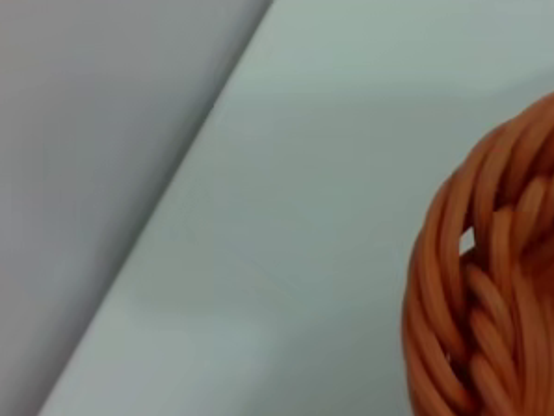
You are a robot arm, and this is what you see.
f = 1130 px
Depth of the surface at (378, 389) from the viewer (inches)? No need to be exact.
I'd say 11 in.
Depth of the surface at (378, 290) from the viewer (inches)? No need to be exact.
I'd say 11 in.
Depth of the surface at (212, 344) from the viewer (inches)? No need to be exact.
I'd say 11 in.
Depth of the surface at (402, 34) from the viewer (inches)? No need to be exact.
I'd say 11 in.
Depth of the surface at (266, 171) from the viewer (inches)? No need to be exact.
I'd say 12 in.
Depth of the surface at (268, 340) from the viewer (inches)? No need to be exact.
I'd say 11 in.
